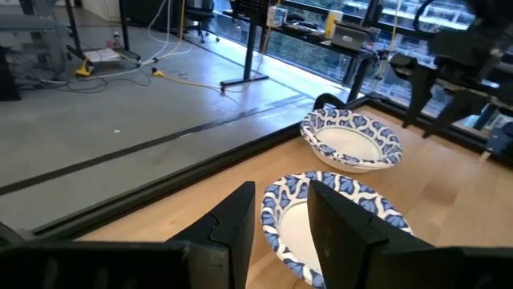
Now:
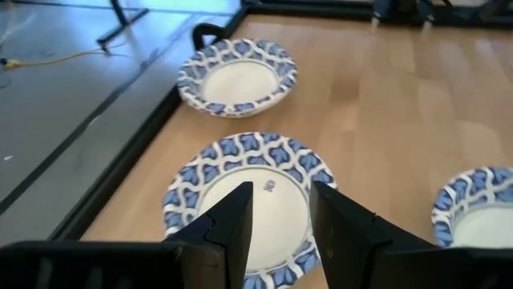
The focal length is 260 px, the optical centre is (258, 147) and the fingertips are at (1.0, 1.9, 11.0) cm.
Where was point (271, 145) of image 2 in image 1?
[364, 196]
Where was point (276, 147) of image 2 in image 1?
[368, 199]
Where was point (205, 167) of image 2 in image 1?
[303, 185]
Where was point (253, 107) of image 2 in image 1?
[358, 162]
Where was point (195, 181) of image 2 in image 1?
[292, 190]
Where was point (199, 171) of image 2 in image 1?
[298, 184]
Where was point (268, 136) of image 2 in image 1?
[365, 187]
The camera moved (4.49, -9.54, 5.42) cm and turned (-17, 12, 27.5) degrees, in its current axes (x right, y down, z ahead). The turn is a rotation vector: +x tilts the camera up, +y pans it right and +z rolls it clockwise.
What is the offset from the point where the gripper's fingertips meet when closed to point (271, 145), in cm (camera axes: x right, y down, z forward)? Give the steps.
Same point in image 1: (364, 196)
Lens distortion: small
Corrected for the turn = (364, 196) rotated by (17, -12, -27.5) degrees = (299, 81)
Shift in y = 81 - 145 = -64 px
Pixels from centre = 81 - 147 = -66 px
Depth = (focal length * move down - pixels from centre * move ahead) / shift = (260 * (-9.54) - (-66) * 5.42) / (-64) = (-2480.4 - (-357.72)) / (-64) = -2122.68 / (-64) = 33.2 cm
Right of the camera = (x - centre x) * depth / focal length = (271 - 258) * 33.2 / 260 = 1.7 cm
Down from the camera = (y - centre y) * depth / focal length = (145 - 147) * 33.2 / 260 = -0.3 cm
Offset = (right, down, depth) - fingertips = (1.7, -0.3, 33.2) - (1.0, 1.9, 11.0) = (0.7, -2.2, 22.2) cm
Is that point where the fingertips would close? no
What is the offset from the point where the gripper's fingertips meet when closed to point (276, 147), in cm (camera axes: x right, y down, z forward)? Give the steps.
Same point in image 1: (368, 199)
Lens distortion: small
Corrected for the turn = (368, 199) rotated by (17, -12, -27.5) degrees = (304, 82)
Shift in y = 82 - 147 = -65 px
Pixels from centre = 82 - 147 = -65 px
Depth = (focal length * move down - pixels from centre * move ahead) / shift = (260 * (-9.54) - (-65) * 5.42) / (-65) = (-2480.4 - (-352.3)) / (-65) = -2128.1 / (-65) = 32.7 cm
Right of the camera = (x - centre x) * depth / focal length = (276 - 258) * 32.7 / 260 = 2.3 cm
Down from the camera = (y - centre y) * depth / focal length = (147 - 147) * 32.7 / 260 = 0.0 cm
Offset = (right, down, depth) - fingertips = (2.3, 0.0, 32.7) - (1.0, 1.9, 11.0) = (1.3, -1.9, 21.7) cm
Is that point where the fingertips would close? no
